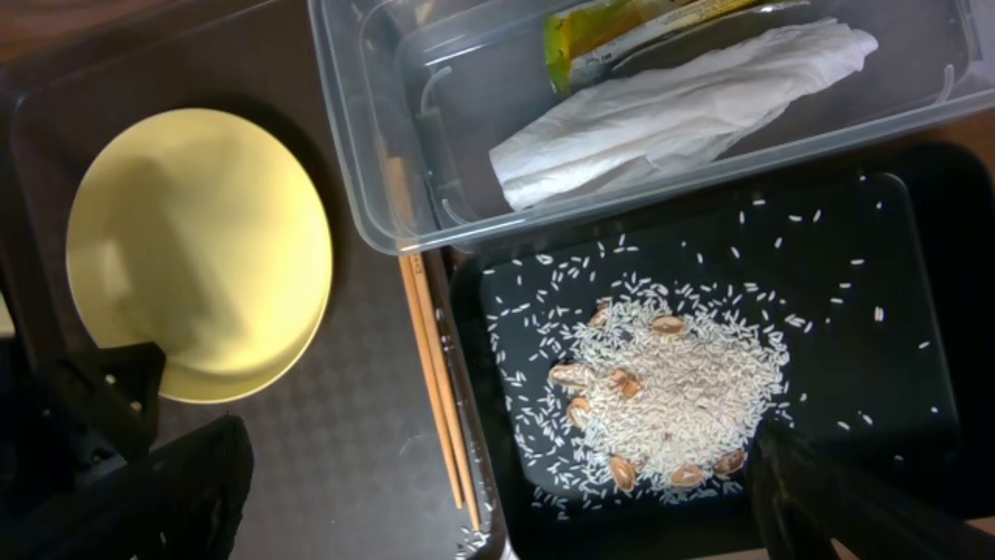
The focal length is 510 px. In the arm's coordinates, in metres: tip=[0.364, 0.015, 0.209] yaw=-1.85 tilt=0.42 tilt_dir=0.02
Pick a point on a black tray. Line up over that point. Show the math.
Black tray: pixel (862, 367)
Spot straight below the gripper: (540, 325)
Offset right in the image ≈ 0.183 m
Offset up in the image ≈ -0.020 m
Image right, in the arm's axes = (cos(yaw), sin(yaw)) = (cos(-1.85), sin(-1.85)) = (-0.276, -0.961)
Image up, in the arm's axes = (-sin(yaw), cos(yaw)) = (0.961, -0.276)
Move = offset right × image right + offset up × image up = 0.183 × (-0.276, -0.961) + (-0.020) × (0.961, -0.276) = (-0.070, -0.170) m
Target = tip + move = (0.364, 0.015) + (-0.070, -0.170) = (0.294, -0.155) m
Length of the move = √((-0.070)² + (-0.170)²) = 0.184 m
Already lined up (within 0.02 m)? 0.184 ≥ 0.02, so no
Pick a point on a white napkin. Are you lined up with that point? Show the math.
White napkin: pixel (647, 125)
Spot straight below the gripper: (540, 325)
Offset right in the image ≈ 0.058 m
Offset up in the image ≈ 0.111 m
Image right, in the arm's axes = (cos(yaw), sin(yaw)) = (cos(-1.85), sin(-1.85)) = (-0.276, -0.961)
Image up, in the arm's axes = (-sin(yaw), cos(yaw)) = (0.961, -0.276)
Move = offset right × image right + offset up × image up = 0.058 × (-0.276, -0.961) + 0.111 × (0.961, -0.276) = (0.091, -0.086) m
Target = tip + move = (0.364, 0.015) + (0.091, -0.086) = (0.455, -0.071) m
Length of the move = √(0.091² + (-0.086)²) = 0.125 m
Lined up (within 0.02 m)? 0.125 ≥ 0.02, so no
